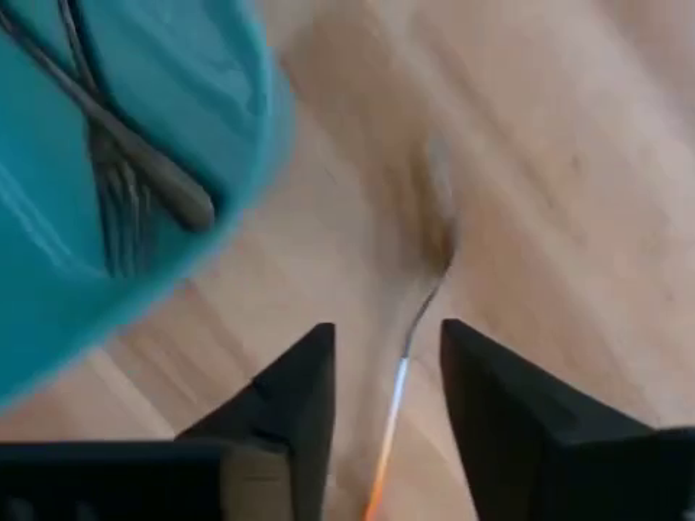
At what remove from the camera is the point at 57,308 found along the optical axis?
0.173 metres

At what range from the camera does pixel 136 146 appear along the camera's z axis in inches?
6.78

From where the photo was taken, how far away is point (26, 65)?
175 mm

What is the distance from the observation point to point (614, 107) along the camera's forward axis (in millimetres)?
154

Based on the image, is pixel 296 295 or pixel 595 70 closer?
pixel 595 70

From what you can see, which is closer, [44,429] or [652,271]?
[652,271]

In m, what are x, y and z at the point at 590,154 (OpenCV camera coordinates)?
(0.082, -0.036, 0.159)

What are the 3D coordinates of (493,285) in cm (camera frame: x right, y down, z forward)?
(5.3, 0.9, 17.3)

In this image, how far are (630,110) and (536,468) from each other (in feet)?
0.452

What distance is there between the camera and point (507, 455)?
70 millimetres

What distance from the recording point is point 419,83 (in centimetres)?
16.1

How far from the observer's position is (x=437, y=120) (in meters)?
0.163

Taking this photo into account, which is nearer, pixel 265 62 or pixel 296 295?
pixel 265 62

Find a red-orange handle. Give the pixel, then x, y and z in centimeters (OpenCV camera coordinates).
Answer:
(375,497), at (1.2, 10.0, 19.8)

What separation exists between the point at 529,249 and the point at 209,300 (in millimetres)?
124

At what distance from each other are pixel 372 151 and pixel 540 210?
2.46 inches

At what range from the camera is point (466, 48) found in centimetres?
15.6

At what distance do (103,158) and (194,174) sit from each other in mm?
36
